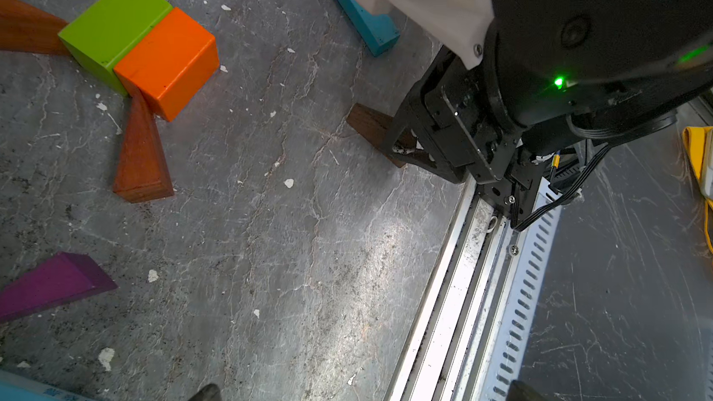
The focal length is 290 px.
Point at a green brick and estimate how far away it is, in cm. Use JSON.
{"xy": [102, 36], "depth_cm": 17.3}
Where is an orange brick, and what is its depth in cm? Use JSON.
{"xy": [173, 61], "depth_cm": 18.6}
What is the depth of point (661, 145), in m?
0.443
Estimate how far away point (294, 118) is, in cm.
24.0
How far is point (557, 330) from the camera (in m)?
0.315
